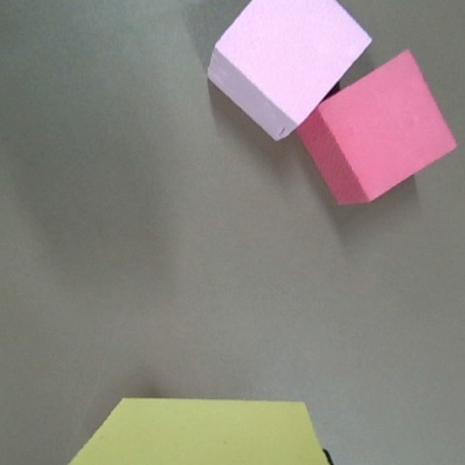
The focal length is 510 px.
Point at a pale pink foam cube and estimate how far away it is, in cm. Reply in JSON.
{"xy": [293, 42], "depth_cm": 26.2}
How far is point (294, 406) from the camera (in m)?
0.170
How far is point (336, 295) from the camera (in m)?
0.352
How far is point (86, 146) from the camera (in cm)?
31.8
